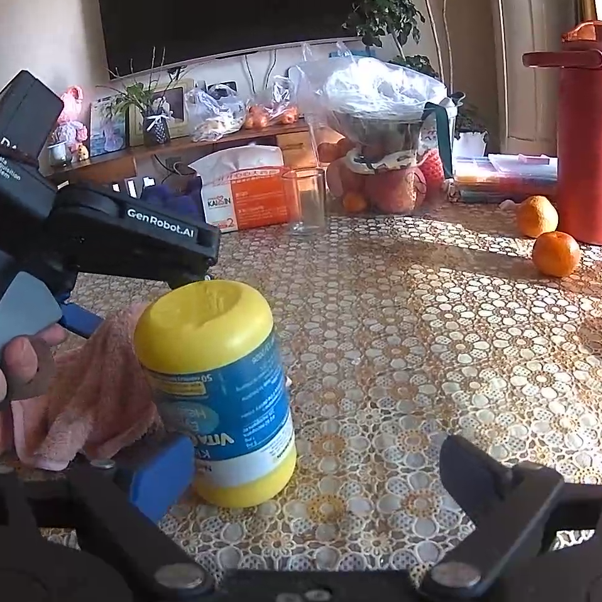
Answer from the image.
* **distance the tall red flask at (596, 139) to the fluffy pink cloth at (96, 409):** 54.0 centimetres
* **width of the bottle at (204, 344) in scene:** 5.8 centimetres
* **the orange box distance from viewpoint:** 60.4 centimetres
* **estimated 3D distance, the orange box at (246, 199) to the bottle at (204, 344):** 46.7 centimetres
